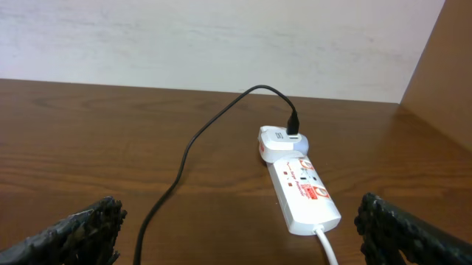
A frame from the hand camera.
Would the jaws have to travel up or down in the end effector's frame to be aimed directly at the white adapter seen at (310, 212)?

Down.

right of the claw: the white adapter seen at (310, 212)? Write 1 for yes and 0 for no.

1

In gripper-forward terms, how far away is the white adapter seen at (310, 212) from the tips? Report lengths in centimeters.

14.2 cm.

